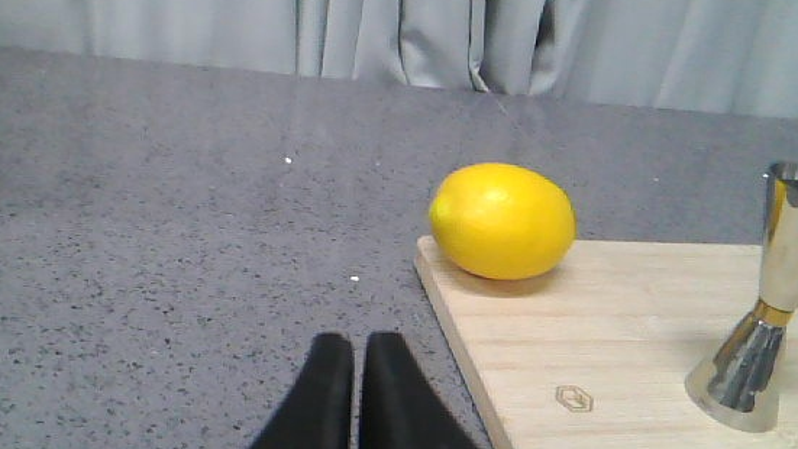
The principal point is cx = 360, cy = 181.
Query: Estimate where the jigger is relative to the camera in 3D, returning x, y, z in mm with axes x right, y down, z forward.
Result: (169, 93, 328)
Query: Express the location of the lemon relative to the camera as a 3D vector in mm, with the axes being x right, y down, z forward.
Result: (73, 21, 366)
